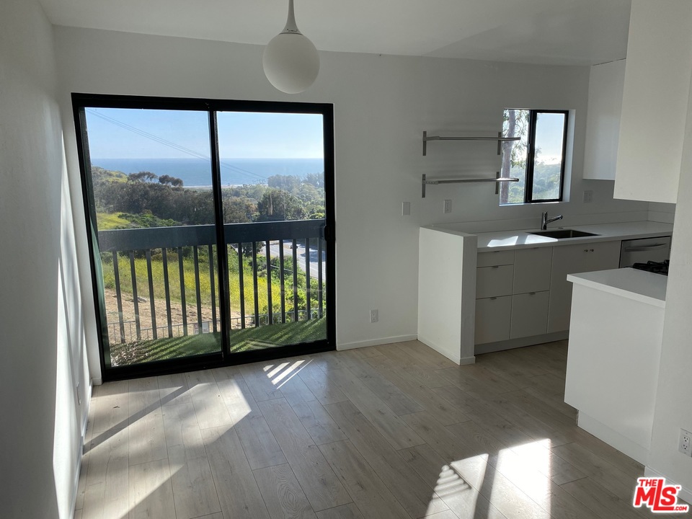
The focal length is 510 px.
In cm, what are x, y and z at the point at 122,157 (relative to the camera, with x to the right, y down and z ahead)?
(-158, -72, 360)

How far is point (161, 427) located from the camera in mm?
3113

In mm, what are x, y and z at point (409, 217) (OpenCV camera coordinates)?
(548, -362, 4383)

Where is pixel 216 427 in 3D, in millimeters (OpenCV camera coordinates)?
(-790, 1023, 3113)

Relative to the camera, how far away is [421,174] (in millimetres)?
4359

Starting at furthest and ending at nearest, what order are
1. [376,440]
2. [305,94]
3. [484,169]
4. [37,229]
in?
[484,169] > [305,94] > [376,440] > [37,229]

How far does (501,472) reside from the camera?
8.63ft

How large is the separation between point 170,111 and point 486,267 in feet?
8.70

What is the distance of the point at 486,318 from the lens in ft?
13.6

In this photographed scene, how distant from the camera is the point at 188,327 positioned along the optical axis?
3.98 meters

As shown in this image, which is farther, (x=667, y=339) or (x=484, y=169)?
(x=484, y=169)

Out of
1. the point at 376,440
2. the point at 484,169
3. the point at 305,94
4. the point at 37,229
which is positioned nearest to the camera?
the point at 37,229

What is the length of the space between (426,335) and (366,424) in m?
1.52

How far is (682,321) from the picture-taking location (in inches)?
91.9

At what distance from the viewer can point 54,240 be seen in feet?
8.59

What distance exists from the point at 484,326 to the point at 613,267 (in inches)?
56.1

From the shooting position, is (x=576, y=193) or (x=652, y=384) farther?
(x=576, y=193)

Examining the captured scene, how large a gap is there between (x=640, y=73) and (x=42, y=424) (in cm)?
306

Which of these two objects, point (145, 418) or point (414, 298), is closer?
point (145, 418)

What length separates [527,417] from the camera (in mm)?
3189

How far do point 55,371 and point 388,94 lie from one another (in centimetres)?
309

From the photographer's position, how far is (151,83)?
3490 millimetres

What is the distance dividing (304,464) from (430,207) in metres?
2.50
